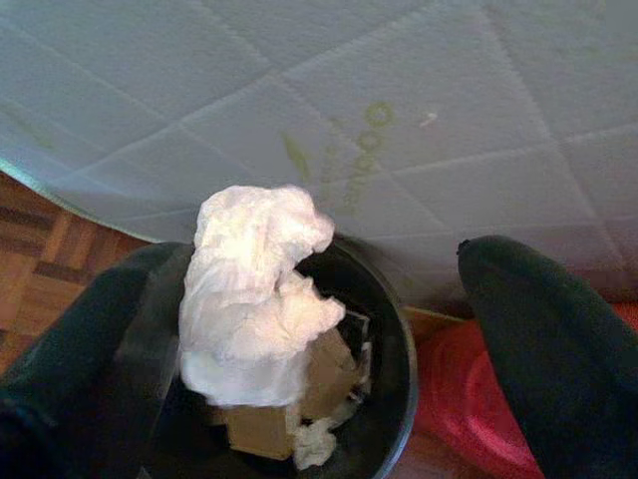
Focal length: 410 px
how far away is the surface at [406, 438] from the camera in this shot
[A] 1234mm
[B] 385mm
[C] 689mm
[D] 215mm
B
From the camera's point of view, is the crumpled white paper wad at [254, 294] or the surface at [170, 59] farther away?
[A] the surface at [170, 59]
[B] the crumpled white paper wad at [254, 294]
A
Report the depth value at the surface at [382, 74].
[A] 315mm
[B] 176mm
B
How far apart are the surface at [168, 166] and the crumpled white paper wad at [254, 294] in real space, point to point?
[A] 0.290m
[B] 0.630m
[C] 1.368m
A
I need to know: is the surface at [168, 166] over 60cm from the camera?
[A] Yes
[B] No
B
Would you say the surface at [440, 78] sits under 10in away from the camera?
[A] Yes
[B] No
A
